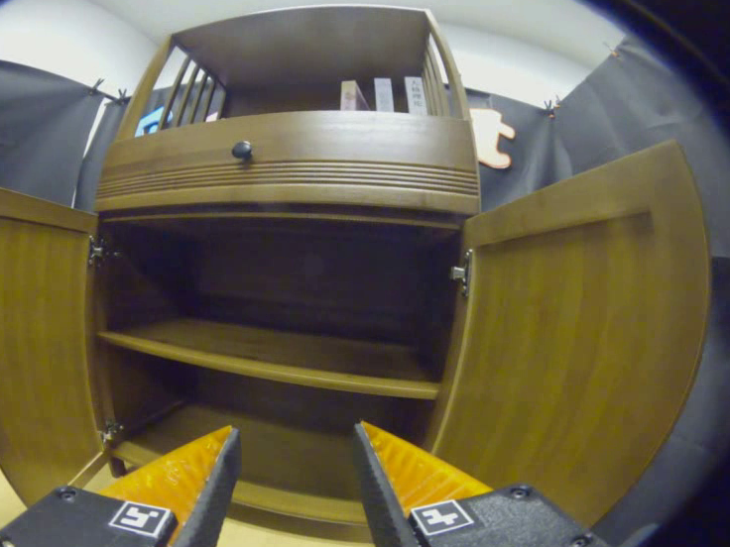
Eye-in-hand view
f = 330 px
camera distance difference the spot at <79, 312> vs the spot at <60, 338> = 0.05 m
depth at the spot at <150, 285> = 0.52 m
lens-to-spot at <449, 346> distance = 0.37 m
less depth (the spot at <118, 176> vs the spot at <49, 232>) = the spot at <49, 232>
